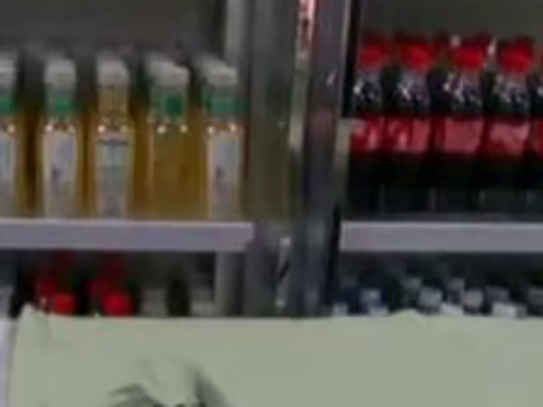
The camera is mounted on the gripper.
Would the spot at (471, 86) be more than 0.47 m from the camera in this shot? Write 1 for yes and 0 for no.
1
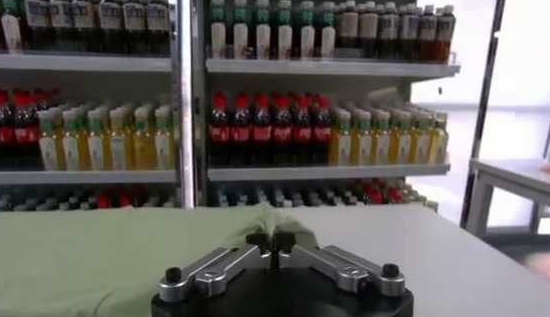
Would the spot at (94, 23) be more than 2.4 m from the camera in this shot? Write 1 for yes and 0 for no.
0
